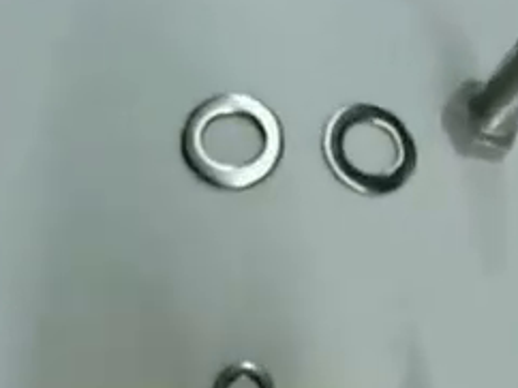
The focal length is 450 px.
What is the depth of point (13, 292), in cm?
14.2
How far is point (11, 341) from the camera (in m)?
0.137
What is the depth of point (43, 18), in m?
0.177
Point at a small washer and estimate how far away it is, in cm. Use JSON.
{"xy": [352, 114], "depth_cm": 16.0}
